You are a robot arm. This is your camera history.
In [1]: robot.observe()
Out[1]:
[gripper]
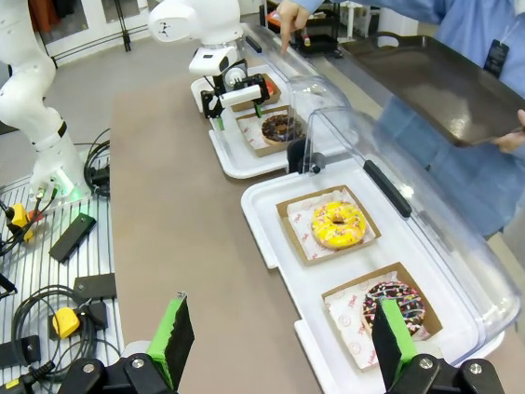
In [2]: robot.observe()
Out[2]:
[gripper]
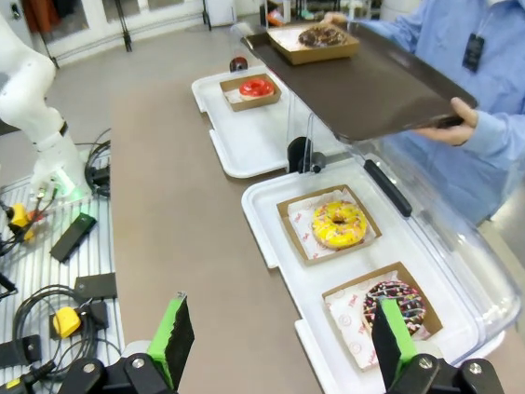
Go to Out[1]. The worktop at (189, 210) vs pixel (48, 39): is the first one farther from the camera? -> no
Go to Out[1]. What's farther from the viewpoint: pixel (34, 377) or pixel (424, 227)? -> pixel (34, 377)
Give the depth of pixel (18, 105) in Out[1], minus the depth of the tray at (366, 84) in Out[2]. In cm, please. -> 12.7 cm
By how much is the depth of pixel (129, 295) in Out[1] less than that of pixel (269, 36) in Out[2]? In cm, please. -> 9.8 cm
